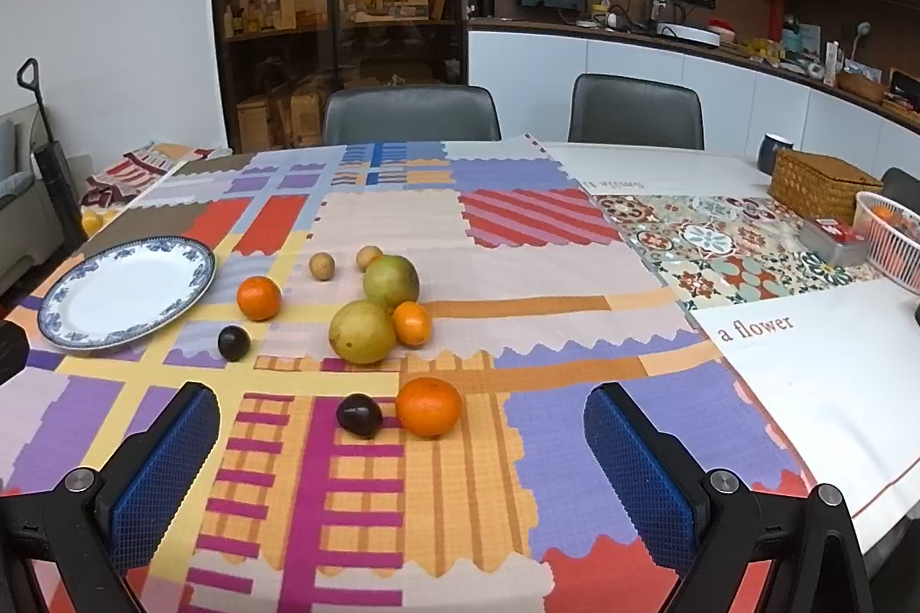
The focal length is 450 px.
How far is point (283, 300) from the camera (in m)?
0.412
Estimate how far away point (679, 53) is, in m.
1.201
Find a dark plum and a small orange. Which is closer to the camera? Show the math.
Dark plum: at (359, 415), depth ~ 26.4 cm
Small orange: at (411, 323), depth ~ 33.7 cm
Compare the depths: 26.4 < 33.7
Answer: dark plum
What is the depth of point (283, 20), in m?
1.347
